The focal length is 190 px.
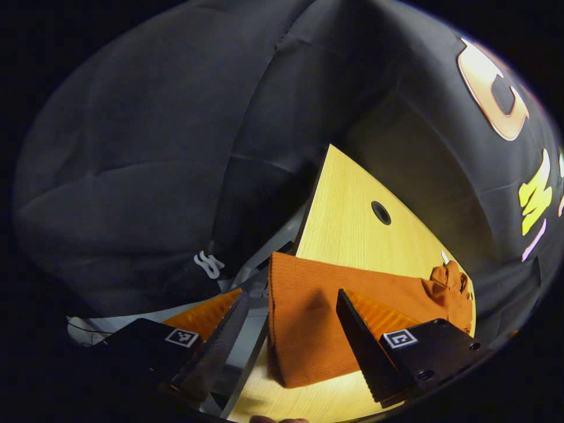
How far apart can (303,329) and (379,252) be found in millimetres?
169

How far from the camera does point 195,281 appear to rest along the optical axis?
59.3 cm

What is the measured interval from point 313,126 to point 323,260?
0.32 metres

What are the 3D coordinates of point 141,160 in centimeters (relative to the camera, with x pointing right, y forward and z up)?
(-24.7, 24.8, 10.1)

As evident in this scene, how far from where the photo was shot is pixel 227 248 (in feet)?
2.13

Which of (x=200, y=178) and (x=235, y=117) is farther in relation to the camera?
(x=200, y=178)

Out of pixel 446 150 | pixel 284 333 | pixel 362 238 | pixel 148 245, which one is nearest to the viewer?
pixel 284 333

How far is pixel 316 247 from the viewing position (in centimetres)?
17.1

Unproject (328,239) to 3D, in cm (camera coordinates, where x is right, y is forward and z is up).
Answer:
(4.8, 18.6, -3.2)

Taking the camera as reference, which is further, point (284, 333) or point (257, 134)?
point (257, 134)

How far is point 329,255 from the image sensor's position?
173 mm

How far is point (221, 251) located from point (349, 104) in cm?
64.1

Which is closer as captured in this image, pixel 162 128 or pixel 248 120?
pixel 162 128

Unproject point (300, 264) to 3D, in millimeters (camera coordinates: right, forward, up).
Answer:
(15, 146, -48)

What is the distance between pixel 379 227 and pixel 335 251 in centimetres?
12.9

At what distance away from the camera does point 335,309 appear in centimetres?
12.5

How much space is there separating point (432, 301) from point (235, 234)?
574 millimetres

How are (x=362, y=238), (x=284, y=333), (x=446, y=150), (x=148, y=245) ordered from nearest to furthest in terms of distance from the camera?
1. (x=284, y=333)
2. (x=362, y=238)
3. (x=446, y=150)
4. (x=148, y=245)

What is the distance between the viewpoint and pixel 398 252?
0.25m

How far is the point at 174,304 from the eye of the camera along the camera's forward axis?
0.51 m

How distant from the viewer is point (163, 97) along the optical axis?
180 mm

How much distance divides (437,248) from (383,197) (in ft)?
0.94

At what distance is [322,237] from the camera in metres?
0.18
